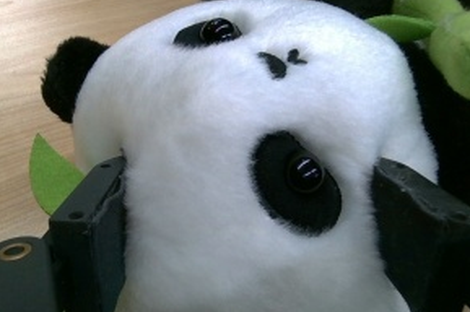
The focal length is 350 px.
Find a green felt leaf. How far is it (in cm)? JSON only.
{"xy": [52, 174], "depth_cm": 15.1}
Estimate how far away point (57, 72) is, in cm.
10.6
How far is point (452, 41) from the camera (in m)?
0.105
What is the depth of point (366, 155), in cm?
8.0
